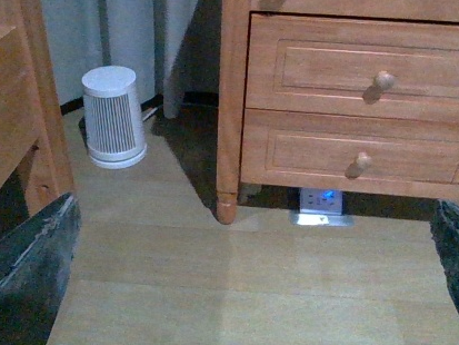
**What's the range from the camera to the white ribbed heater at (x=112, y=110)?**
About 87.0 cm

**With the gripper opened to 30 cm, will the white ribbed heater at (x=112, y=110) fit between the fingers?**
Yes

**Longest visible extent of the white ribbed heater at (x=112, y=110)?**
About 21.0 cm

